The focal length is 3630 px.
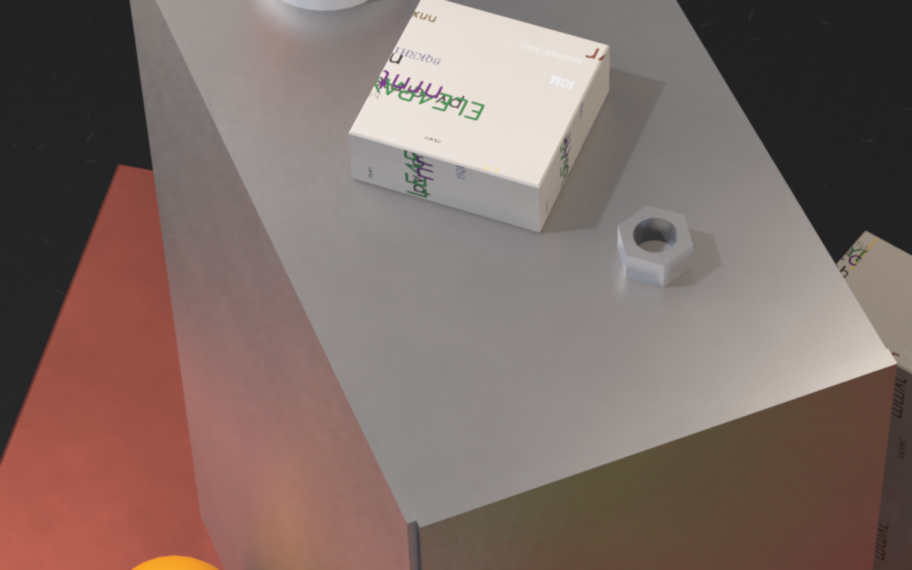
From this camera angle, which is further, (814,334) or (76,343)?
(76,343)

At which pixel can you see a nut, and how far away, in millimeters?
[655,230], 1377 millimeters

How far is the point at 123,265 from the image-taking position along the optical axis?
6.324 ft

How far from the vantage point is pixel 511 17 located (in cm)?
145.5

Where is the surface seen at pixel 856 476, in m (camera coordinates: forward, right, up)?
(1.391, 0.153, -0.073)

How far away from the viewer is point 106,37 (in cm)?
300.4

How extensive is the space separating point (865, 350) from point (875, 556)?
407mm

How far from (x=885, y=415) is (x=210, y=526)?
526mm

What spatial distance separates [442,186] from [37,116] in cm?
160.5

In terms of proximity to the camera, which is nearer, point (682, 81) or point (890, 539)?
point (682, 81)

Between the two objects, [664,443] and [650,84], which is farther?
[650,84]

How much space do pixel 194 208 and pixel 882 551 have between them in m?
0.401

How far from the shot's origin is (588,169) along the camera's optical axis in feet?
4.607

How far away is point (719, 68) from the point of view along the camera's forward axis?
9.734 feet

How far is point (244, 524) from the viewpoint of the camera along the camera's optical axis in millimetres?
1691

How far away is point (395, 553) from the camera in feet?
4.411

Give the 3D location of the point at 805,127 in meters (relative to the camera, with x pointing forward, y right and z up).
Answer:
(2.925, 0.282, 0.127)

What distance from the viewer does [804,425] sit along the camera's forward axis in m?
1.349
